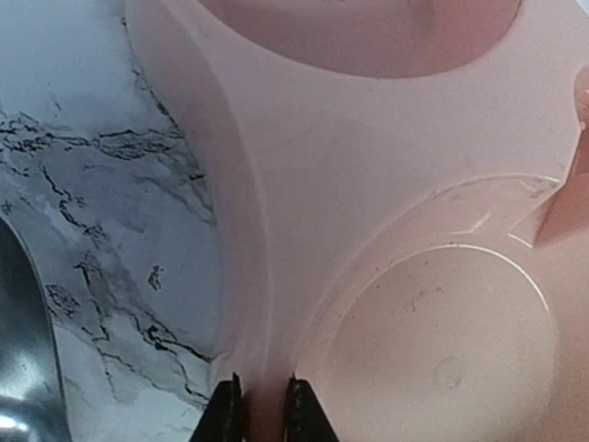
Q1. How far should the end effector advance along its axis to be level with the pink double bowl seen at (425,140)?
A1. About 3.2 centimetres, forward only.

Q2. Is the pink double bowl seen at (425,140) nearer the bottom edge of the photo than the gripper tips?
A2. No.

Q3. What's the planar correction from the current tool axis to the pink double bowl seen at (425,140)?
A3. Shift 3.9 centimetres right and 5.1 centimetres up.

